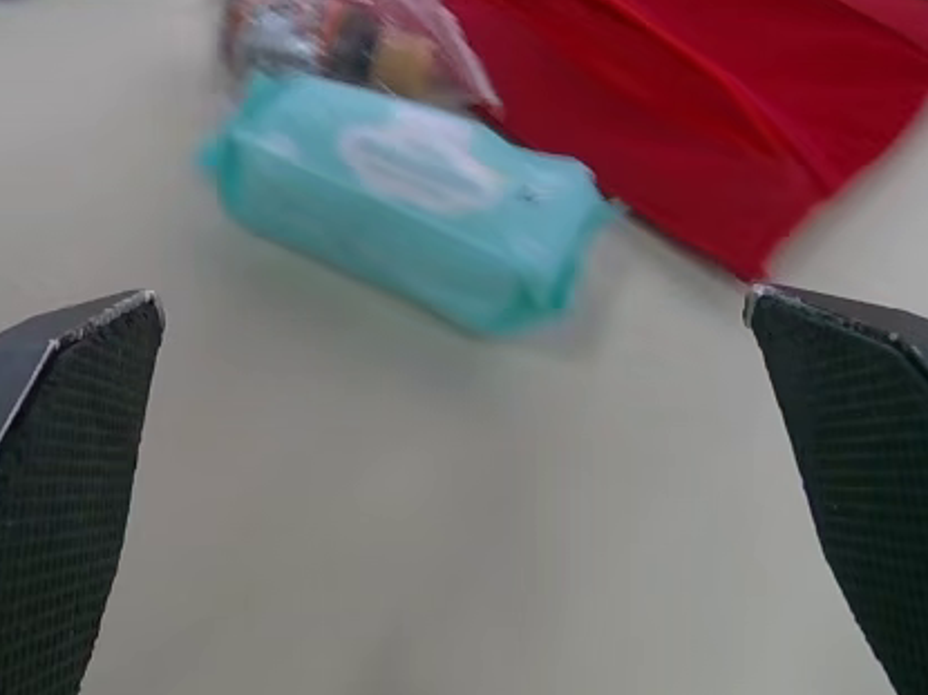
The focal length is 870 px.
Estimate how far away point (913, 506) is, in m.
0.071
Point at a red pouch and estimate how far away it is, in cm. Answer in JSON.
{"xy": [725, 72], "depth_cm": 25.8}
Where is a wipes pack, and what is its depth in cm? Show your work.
Location: (401, 193)
Edges: (234, 116), (581, 272)
Size in pixels = √((581 - 234)² + (272 - 116)²) = 380 px
True size ≈ 9.3 cm
Depth = focal length · true size / size in pixels = 870 · 9.3 / 380 = 21.3 cm
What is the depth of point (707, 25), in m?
0.282
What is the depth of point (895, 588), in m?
0.074
